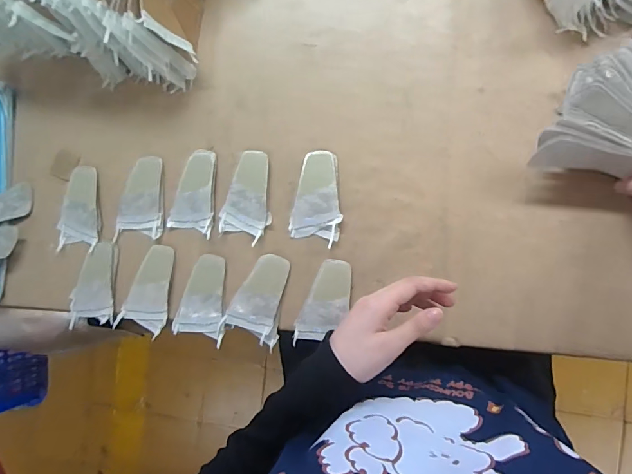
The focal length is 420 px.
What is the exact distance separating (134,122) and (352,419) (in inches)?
17.43

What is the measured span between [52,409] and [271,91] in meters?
1.301

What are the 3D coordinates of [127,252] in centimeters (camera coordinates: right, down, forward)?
(-23.2, 2.0, 52.8)

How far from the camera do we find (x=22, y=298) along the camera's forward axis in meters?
0.557

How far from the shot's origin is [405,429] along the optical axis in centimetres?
32.4

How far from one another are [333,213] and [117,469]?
53.00 inches

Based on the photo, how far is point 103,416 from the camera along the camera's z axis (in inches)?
52.81

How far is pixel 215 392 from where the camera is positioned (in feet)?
4.047

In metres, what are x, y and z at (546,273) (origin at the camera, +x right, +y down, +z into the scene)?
(0.241, 0.038, 0.426)

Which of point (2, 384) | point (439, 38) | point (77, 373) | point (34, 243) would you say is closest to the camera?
point (439, 38)

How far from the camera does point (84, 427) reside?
4.381 ft

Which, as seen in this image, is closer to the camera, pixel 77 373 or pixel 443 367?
pixel 443 367

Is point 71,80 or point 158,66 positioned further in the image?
point 71,80

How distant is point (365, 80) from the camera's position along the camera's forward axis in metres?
0.478

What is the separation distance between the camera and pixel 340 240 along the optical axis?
0.473 metres

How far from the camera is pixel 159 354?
4.069 ft

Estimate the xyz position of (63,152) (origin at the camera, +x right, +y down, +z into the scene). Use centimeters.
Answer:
(-32.1, -10.6, 55.4)

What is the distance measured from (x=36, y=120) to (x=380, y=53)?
0.445 meters

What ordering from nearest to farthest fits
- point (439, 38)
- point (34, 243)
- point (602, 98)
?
point (602, 98)
point (439, 38)
point (34, 243)

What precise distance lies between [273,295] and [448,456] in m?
0.254

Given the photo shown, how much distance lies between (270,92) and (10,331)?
47.8 cm

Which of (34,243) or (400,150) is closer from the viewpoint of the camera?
(400,150)

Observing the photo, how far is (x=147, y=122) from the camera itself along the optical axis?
54.1cm
